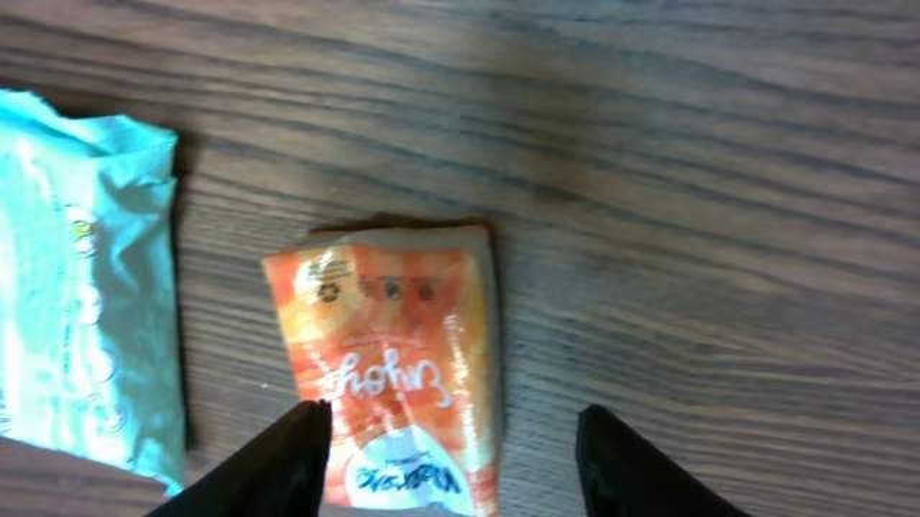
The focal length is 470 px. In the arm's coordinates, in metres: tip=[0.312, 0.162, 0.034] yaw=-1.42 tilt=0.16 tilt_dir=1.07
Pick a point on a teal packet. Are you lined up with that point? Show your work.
Teal packet: at (91, 388)
Spot straight below the gripper: (474, 331)
Offset right in the picture: about -0.105 m
Offset up in the picture: about -0.013 m
Picture right, in the arm's axes = (cos(yaw), sin(yaw)) = (cos(-1.42), sin(-1.42)) = (0.150, -0.989)
Picture up, in the arm's axes = (-sin(yaw), cos(yaw)) = (0.989, 0.150)
Move = offset right * picture right + offset up * picture up = -0.105 * (0.150, -0.989) + (-0.013) * (0.989, 0.150) = (-0.029, 0.102) m
Goal = tip + move = (0.312, 0.162) + (-0.029, 0.102) = (0.283, 0.264) m
Distance to move = sqrt((-0.029)^2 + 0.102^2) = 0.106 m
Lined up (within 0.02 m)? 0.106 >= 0.02, so no
